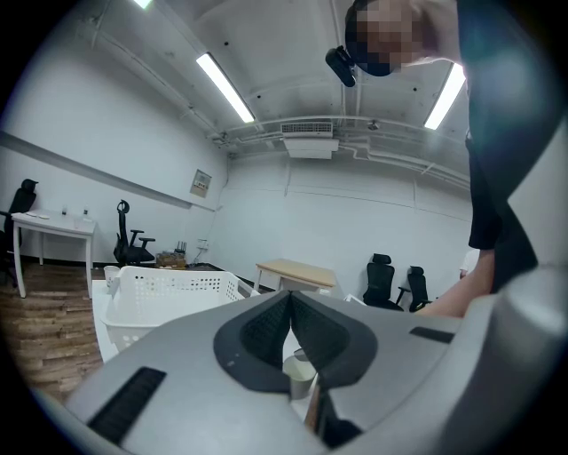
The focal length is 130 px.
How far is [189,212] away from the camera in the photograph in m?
2.57

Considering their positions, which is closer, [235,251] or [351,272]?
[351,272]

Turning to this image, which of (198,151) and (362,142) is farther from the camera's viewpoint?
(198,151)

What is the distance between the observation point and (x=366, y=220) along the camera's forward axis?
219.1cm

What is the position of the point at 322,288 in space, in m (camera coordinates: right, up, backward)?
(0.411, -0.700, -1.412)

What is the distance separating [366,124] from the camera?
1.87m

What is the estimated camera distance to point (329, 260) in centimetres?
229.0

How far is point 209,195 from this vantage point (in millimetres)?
2933

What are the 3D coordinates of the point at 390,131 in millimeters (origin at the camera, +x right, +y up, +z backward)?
(1843, 1701, -1721)

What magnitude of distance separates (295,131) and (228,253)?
112.63 inches

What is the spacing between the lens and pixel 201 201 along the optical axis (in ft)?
9.11

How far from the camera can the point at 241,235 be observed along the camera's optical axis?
114.02 inches

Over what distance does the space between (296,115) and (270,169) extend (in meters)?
1.28

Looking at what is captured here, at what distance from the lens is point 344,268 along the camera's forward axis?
2190 millimetres

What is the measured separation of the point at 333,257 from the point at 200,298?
2.23 meters

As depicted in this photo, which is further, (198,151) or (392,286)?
(198,151)

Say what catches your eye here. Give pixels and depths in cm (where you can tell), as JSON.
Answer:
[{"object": "cup", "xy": [300, 378]}, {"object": "basket", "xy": [169, 298], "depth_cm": 30.8}]

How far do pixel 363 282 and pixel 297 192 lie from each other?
2088 millimetres
